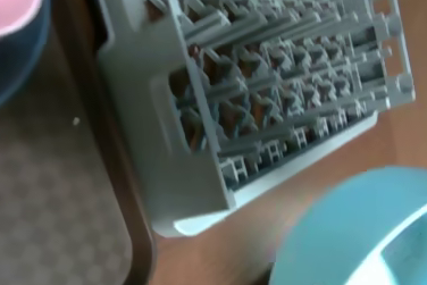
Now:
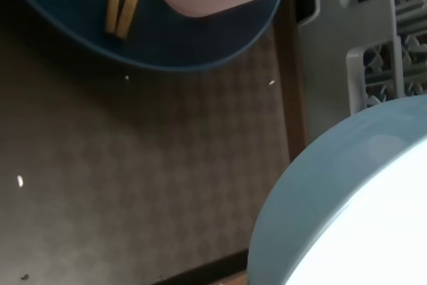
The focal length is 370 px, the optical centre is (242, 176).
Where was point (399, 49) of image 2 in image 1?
[196, 74]
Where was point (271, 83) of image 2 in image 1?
[76, 122]
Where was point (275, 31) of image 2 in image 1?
[69, 63]
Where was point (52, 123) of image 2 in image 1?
out of view
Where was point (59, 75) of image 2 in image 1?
out of view
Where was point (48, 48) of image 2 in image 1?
out of view
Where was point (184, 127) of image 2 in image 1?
out of view
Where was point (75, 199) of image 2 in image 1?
out of view
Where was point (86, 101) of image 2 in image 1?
out of view
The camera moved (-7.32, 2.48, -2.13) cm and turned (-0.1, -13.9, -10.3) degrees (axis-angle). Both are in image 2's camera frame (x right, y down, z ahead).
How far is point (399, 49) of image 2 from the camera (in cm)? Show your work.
In image 1: (196, 74)
Lens distortion: small
With the camera's turn undone = (196, 74) rotated by (0.1, 13.9, 10.3) degrees = (305, 74)
Shift in x = 305 - 399 = -94 px
Pixels from centre = 305 - 242 = 63 px
Depth = (focal length × move right - pixels from centre × move ahead) / shift = (370 × (-7.32) - 63 × (-2.13)) / (-94) = (-2708.4 - (-134.19)) / (-94) = -2574.21 / (-94) = 27.4 cm
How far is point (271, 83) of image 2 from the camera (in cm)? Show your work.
In image 1: (76, 122)
Lens distortion: small
With the camera's turn undone = (76, 122) rotated by (0.1, 13.9, 10.3) degrees = (186, 106)
Shift in x = 186 - 271 = -85 px
Pixels from centre = 186 - 242 = -56 px
Depth = (focal length × move right - pixels from centre × move ahead) / shift = (370 × (-7.32) - (-56) × (-2.13)) / (-85) = (-2708.4 - 119.28) / (-85) = -2827.68 / (-85) = 33.3 cm
